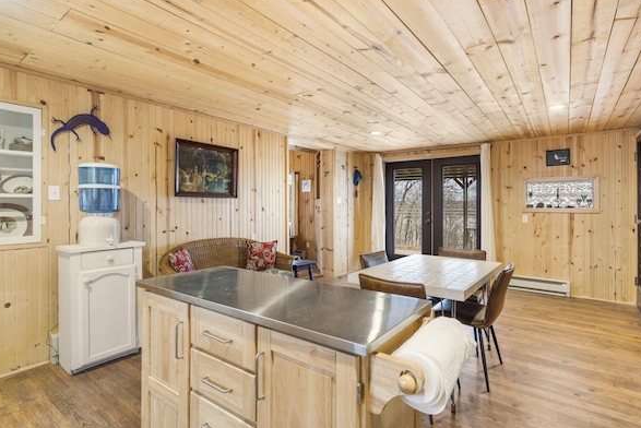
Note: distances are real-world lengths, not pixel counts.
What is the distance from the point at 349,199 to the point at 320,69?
13.2 feet

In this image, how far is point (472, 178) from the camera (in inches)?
218

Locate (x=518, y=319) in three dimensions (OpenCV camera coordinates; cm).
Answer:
(222, 118, 375)

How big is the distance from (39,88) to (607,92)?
473 cm

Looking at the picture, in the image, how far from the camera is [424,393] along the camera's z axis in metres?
0.86

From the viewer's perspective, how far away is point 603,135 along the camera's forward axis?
4.45 meters

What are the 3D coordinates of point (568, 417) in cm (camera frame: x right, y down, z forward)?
(152, 124, 205)

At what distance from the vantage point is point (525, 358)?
281cm

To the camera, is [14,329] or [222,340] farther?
[14,329]

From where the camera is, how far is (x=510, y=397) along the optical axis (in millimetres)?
2263

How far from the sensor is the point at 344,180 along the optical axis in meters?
6.18

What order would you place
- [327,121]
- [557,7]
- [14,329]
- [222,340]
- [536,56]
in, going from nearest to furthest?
[222,340] < [557,7] < [536,56] < [14,329] < [327,121]

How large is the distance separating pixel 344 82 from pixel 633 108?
3.09 meters

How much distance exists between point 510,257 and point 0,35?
19.7ft

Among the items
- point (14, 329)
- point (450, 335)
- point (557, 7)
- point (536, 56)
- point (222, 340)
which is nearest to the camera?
point (450, 335)

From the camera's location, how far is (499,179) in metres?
5.26

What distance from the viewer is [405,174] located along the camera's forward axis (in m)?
6.22

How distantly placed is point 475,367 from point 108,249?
3.08 meters

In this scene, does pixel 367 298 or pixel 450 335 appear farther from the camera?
pixel 367 298

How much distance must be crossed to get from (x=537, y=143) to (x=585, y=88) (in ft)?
7.54

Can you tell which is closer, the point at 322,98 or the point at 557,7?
the point at 557,7

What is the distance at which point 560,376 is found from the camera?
8.30 feet

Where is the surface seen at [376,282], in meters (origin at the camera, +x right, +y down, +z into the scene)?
(0.35, 0.42, 2.10)
